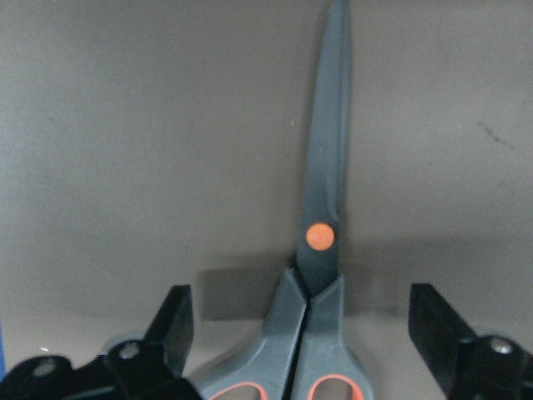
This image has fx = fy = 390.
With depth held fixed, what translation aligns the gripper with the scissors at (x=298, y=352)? Pointing the fingers straight at the scissors at (x=298, y=352) calls for a shift of 0.1 cm left and 1.9 cm down.
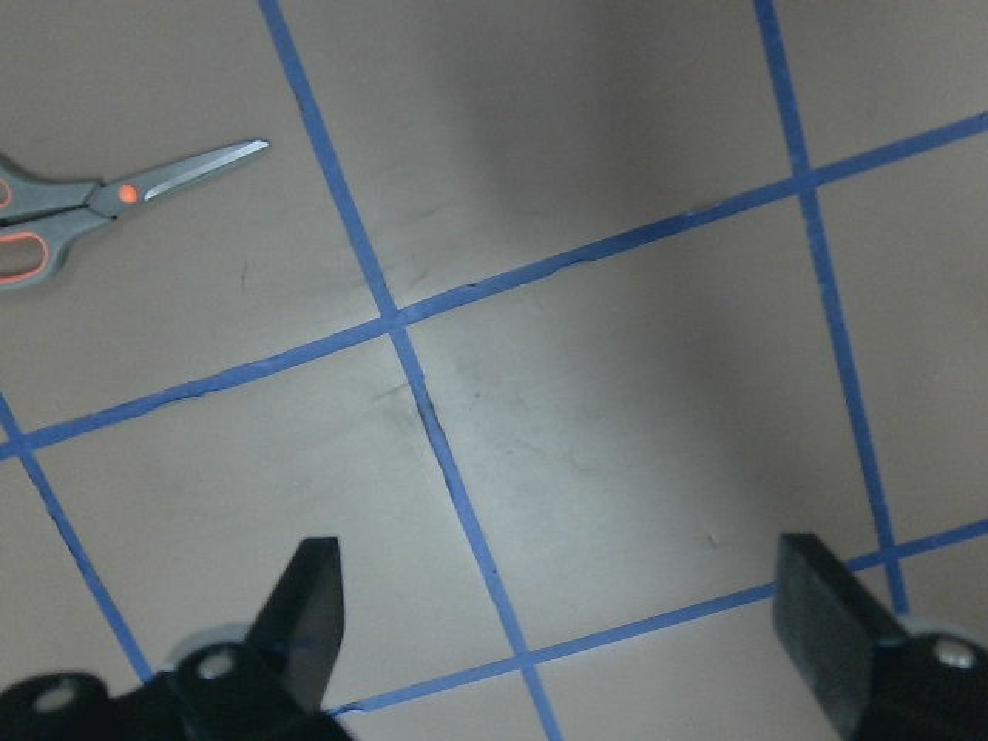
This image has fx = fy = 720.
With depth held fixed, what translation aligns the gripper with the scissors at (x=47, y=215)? Pointing the fingers straight at the scissors at (x=47, y=215) calls for a shift of 26.5 cm left and 7.2 cm up.
